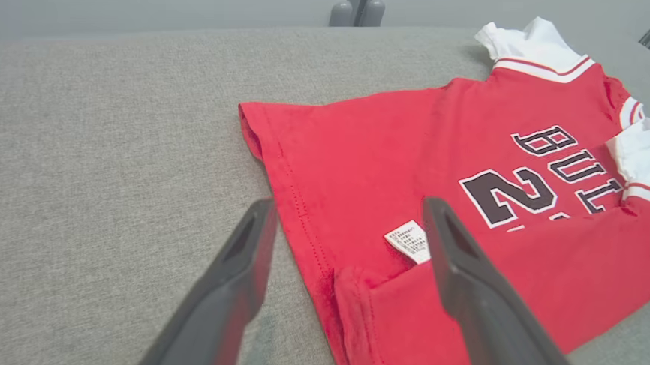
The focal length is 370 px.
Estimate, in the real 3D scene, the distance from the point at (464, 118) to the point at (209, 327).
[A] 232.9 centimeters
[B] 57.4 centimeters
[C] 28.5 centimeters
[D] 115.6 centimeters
[C] 28.5 centimeters
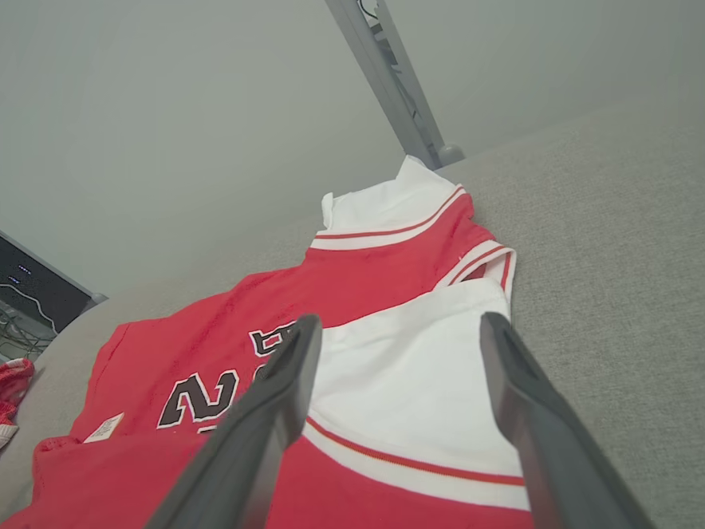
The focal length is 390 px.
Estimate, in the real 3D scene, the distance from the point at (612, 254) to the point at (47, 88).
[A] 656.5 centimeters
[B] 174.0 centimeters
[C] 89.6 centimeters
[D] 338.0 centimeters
[C] 89.6 centimeters
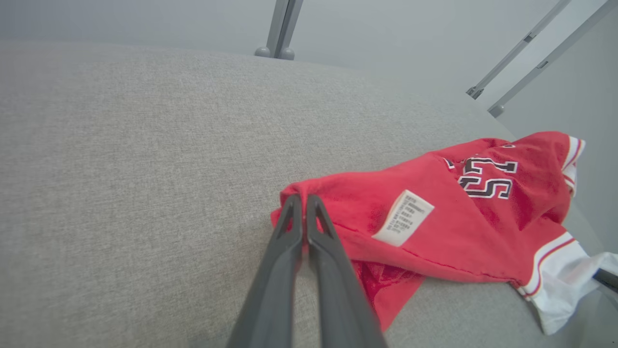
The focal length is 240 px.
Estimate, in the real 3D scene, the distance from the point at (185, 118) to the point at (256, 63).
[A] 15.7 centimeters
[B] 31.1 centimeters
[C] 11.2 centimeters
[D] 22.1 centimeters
[A] 15.7 centimeters
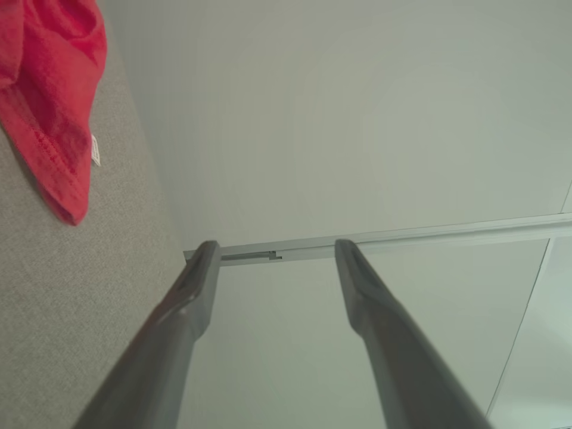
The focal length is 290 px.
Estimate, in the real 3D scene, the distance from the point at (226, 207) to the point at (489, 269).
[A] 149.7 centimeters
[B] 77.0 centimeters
[B] 77.0 centimeters
